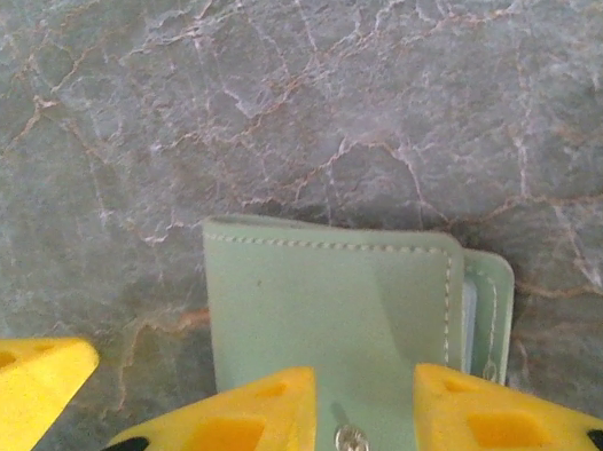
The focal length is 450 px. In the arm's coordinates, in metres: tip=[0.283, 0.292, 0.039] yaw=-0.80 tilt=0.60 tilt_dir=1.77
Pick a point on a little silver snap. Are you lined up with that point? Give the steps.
Little silver snap: at (353, 441)
Going straight down, the gripper lands at: (375, 373)
Offset right in the picture ≈ -0.006 m
Offset up in the picture ≈ -0.019 m
Picture right, in the arm's axes = (cos(yaw), sin(yaw)) = (cos(-0.80), sin(-0.80)) = (0.697, -0.717)
Picture up, in the arm's axes = (-sin(yaw), cos(yaw)) = (0.717, 0.697)
Move = offset right × picture right + offset up × picture up = -0.006 × (0.697, -0.717) + (-0.019) × (0.717, 0.697) = (-0.018, -0.009) m
New position = tip + move = (0.283, 0.292) + (-0.018, -0.009) = (0.265, 0.283) m
Length of the move = √((-0.018)² + (-0.009)²) = 0.02012 m
Lined up (within 0.02 m)? 0.02012 ≥ 0.02, so no
